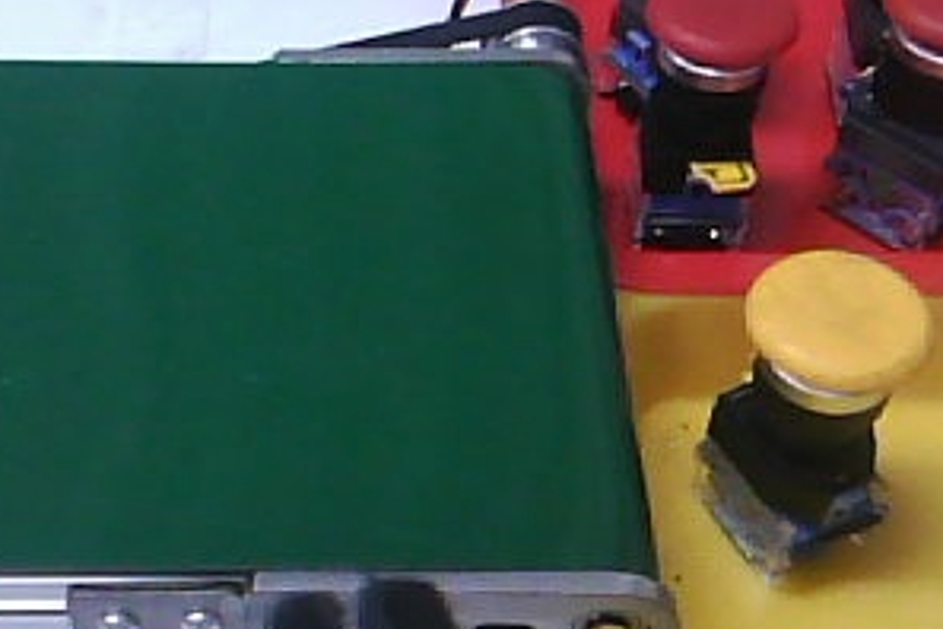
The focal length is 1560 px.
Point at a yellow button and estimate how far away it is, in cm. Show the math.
Location: (836, 319)
Endpoints: (747, 322), (928, 322)
Size in the image = 928 - 747 = 181 px
Actual size ~ 3.6 cm
Depth = focal length * actual size / size in the image = 1560 * 3.6 / 181 = 31.0 cm
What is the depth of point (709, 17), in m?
0.392
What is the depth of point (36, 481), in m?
0.305
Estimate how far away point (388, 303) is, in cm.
33.8
